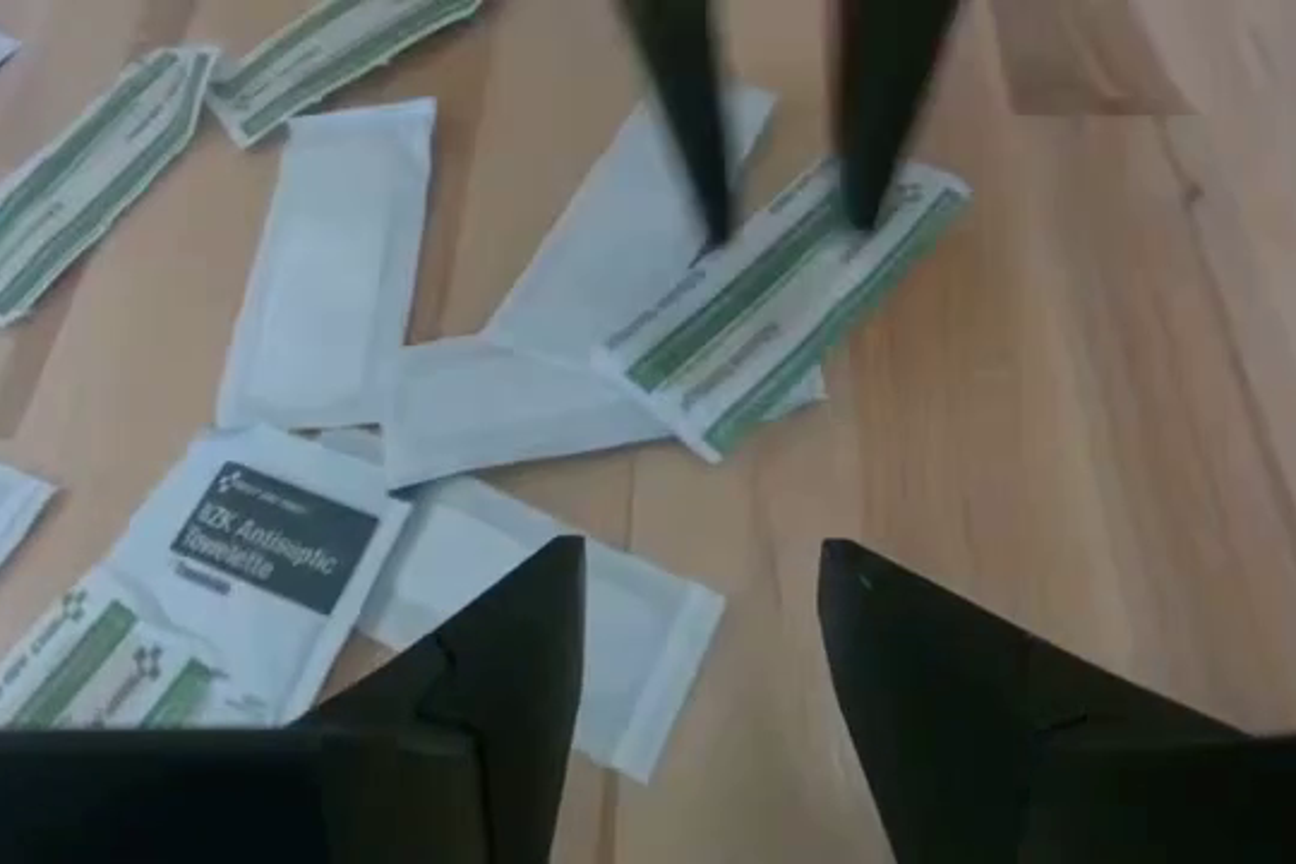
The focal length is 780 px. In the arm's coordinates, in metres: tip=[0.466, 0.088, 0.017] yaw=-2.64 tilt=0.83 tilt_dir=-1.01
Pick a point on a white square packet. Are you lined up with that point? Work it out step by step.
White square packet: at (322, 320)
Spot straight below the gripper: (709, 616)
Offset right in the picture: about -0.080 m
Offset up in the picture: about 0.063 m
Picture right, in the arm's axes = (cos(yaw), sin(yaw)) = (cos(-2.64), sin(-2.64)) = (-0.877, -0.481)
Picture up, in the arm's axes = (-sin(yaw), cos(yaw)) = (0.481, -0.877)
Move = offset right * picture right + offset up * picture up = -0.080 * (-0.877, -0.481) + 0.063 * (0.481, -0.877) = (0.100, -0.017) m
Target = tip + move = (0.466, 0.088) + (0.100, -0.017) = (0.566, 0.071) m
Length of the move = sqrt(0.100^2 + (-0.017)^2) = 0.101 m
Lined up (within 0.02 m)? 0.101 >= 0.02, so no
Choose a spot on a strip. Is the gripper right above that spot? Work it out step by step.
Strip: at (49, 207)
Spot straight below the gripper: (709, 616)
Offset right in the picture: about -0.155 m
Offset up in the picture: about 0.100 m
Picture right, in the arm's axes = (cos(yaw), sin(yaw)) = (cos(-2.64), sin(-2.64)) = (-0.877, -0.481)
Picture up, in the arm's axes = (-sin(yaw), cos(yaw)) = (0.481, -0.877)
Move = offset right * picture right + offset up * picture up = -0.155 * (-0.877, -0.481) + 0.100 * (0.481, -0.877) = (0.184, -0.013) m
Target = tip + move = (0.466, 0.088) + (0.184, -0.013) = (0.650, 0.075) m
Length of the move = sqrt(0.184^2 + (-0.013)^2) = 0.184 m
Lined up (within 0.02 m)? 0.184 >= 0.02, so no
